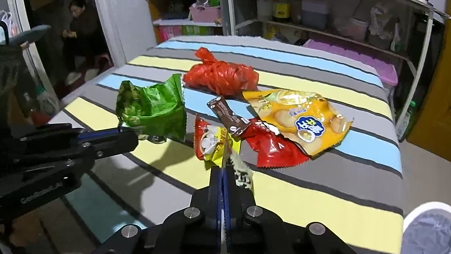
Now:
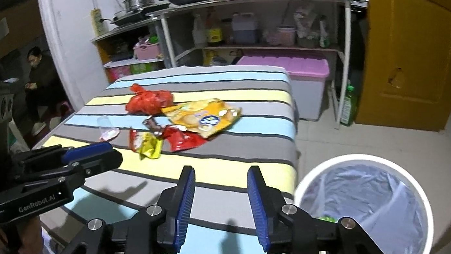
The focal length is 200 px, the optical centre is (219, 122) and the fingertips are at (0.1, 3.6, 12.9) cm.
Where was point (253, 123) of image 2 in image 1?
[363, 143]
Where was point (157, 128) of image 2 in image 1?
[235, 122]
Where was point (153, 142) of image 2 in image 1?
[229, 144]
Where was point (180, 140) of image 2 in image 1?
[271, 149]
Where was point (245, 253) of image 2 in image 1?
out of view
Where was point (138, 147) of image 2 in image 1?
[207, 151]
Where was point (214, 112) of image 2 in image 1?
[314, 113]
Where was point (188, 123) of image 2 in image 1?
[282, 124]
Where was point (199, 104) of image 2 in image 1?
[295, 96]
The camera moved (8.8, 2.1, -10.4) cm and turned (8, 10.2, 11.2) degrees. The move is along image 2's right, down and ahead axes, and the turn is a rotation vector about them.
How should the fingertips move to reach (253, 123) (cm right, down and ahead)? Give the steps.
In image 1: (363, 143)
Lens distortion: too large to triangulate
Depth by eye ≈ 32.7 cm
Right of the camera = (x - centre x) · depth / focal length = (253 - 219) · 32.7 / 200 = 5.6 cm
Down from the camera = (y - centre y) · depth / focal length = (123 - 122) · 32.7 / 200 = 0.2 cm
From the fingertips = (right, down, depth) - fingertips = (5.6, 0.2, 32.7) - (0.1, 3.6, 12.9) = (5.5, -3.4, 19.8) cm
If I closed now, would that point be between the fingertips? no
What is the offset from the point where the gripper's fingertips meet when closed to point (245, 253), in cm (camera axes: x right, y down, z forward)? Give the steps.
In image 1: out of view, so can't triangulate
Depth by eye ≈ 15.9 cm
Right of the camera ≈ 2.5 cm
Down from the camera ≈ 12.4 cm
From the fingertips = (right, down, depth) - fingertips = (2.5, 12.4, 15.9) - (0.1, 3.6, 12.9) = (2.4, 8.8, 3.0) cm
If I closed now, would that point be between the fingertips? no
